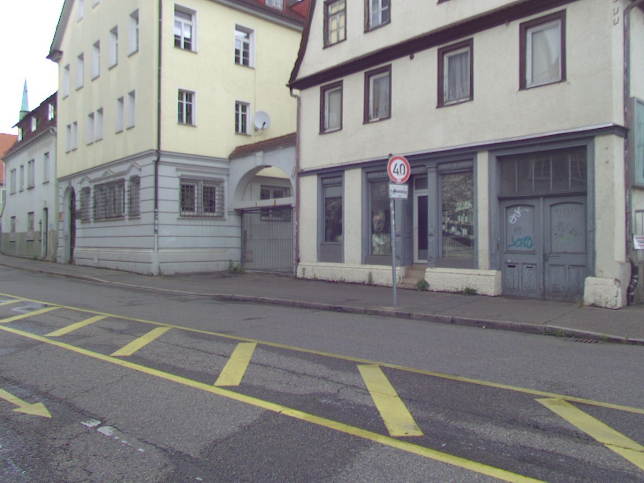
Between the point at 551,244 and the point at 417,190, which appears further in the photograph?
the point at 417,190

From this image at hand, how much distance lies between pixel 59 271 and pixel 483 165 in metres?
18.5

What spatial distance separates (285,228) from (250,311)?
12278 millimetres

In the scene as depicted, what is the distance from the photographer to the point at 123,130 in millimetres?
20657

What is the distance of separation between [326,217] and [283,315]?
7.04 m

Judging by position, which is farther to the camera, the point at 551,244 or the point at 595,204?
the point at 551,244

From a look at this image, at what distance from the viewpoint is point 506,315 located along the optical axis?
9.66 meters

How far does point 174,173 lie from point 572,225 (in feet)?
46.1

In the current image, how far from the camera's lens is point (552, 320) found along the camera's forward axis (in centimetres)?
920

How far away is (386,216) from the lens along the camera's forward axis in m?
15.1

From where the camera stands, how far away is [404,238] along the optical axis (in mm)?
14420

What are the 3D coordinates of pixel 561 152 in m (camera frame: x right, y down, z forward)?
(5.39, -1.95, 11.45)

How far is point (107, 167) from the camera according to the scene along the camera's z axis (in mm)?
22191

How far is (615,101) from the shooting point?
10.5 metres

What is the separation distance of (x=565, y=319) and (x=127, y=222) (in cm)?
1678

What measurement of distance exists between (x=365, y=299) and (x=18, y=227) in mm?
31287

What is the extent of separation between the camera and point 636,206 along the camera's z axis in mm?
10994

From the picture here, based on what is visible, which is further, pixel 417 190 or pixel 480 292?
pixel 417 190

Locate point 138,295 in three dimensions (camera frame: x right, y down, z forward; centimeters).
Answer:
(-505, 145, 1419)

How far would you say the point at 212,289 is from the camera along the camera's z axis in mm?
15529

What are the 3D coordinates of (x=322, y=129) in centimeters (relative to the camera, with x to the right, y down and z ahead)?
(2, -361, 1689)

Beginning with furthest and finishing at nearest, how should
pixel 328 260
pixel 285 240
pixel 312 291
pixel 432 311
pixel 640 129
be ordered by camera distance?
1. pixel 285 240
2. pixel 328 260
3. pixel 312 291
4. pixel 640 129
5. pixel 432 311

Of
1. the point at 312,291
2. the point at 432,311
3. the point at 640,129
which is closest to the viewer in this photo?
the point at 432,311
